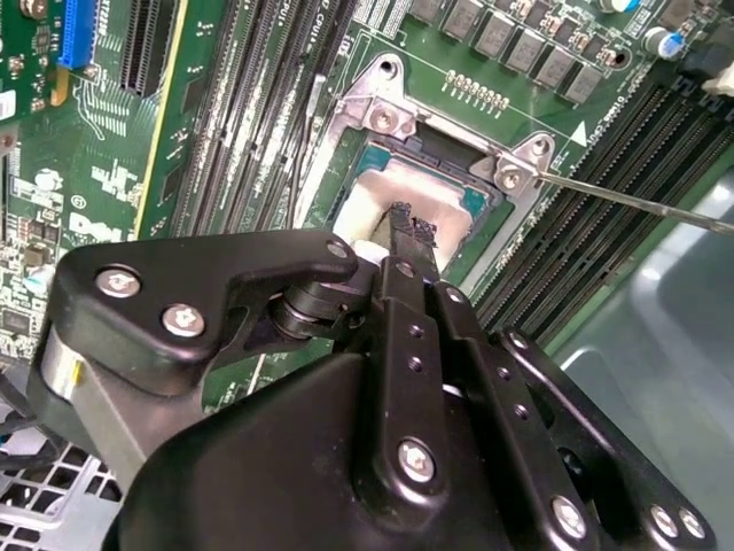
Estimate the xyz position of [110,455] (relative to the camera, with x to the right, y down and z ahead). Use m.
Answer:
(-0.035, 0.025, 0.063)

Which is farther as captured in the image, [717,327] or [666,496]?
[717,327]

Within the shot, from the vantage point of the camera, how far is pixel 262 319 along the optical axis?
109 mm

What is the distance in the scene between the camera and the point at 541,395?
10.6 centimetres

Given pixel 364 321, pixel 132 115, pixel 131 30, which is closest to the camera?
pixel 364 321

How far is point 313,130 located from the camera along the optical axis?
14.7 centimetres

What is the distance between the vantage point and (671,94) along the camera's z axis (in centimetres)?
13.7

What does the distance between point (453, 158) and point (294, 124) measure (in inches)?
2.10

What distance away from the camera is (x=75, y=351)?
6.7 cm

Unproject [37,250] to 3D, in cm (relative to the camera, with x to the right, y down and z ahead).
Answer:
(-12.6, -0.9, 17.3)

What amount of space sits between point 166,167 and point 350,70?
0.202ft

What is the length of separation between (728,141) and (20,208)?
0.245 meters

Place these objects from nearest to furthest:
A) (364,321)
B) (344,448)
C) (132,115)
(344,448) < (364,321) < (132,115)

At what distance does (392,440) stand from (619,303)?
5.94 inches

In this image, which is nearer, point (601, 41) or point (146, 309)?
point (146, 309)

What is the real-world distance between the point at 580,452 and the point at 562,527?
4.1 cm

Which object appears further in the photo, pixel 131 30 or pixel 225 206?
pixel 225 206

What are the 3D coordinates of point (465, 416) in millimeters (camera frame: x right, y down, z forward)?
(19, 27, 87)

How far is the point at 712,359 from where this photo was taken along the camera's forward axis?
0.138 metres

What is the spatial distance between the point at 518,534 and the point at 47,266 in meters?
0.193

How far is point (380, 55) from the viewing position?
0.135 meters

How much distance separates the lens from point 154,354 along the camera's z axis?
6.4 centimetres

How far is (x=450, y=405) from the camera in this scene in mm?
88
